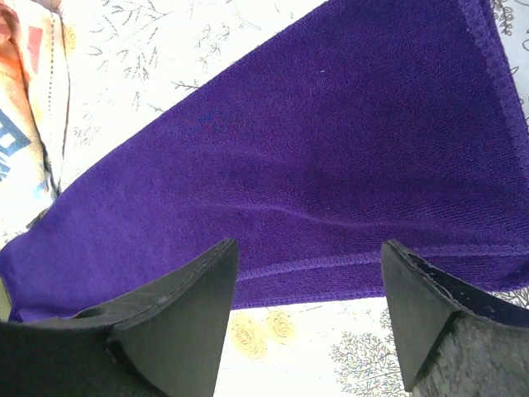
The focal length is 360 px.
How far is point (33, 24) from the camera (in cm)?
29.8
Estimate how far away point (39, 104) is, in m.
0.34
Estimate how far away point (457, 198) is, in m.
0.16
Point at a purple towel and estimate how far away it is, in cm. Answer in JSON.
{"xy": [347, 145], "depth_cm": 18.6}
